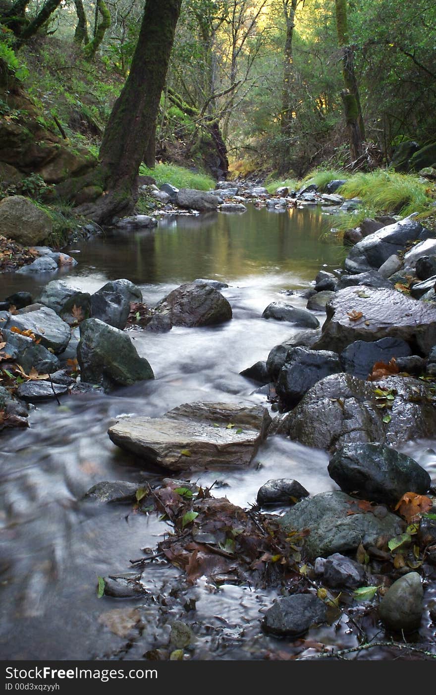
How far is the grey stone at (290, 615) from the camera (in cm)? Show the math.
Opposite edges: (262, 617), (326, 614)
True size: about 23.8 cm
Size in pixels = sqrt((326 - 262)^2 + (617 - 614)^2) = 64 px
Focal length: about 540 px
Distance from the camera = focal length * true size / size in pixels = 540 * 23.8 / 64 = 200.8 cm
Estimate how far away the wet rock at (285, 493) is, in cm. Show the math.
Opposite edges: (256, 496), (308, 492)
True size: about 27.1 cm
Size in pixels = sqrt((308 - 256)^2 + (496 - 492)^2) = 52 px
Distance from the camera = focal length * true size / size in pixels = 540 * 27.1 / 52 = 281.4 cm
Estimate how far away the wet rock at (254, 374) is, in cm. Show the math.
Opposite edges: (239, 373), (268, 373)
True size: about 24.9 cm
Size in pixels = 268 - 239 = 29 px
Distance from the camera = focal length * true size / size in pixels = 540 * 24.9 / 29 = 463.7 cm
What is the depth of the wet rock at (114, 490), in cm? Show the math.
Opposite edges: (86, 492), (137, 492)
True size: about 26.7 cm
Size in pixels = 137 - 86 = 51 px
Distance from the camera = focal length * true size / size in pixels = 540 * 26.7 / 51 = 282.7 cm
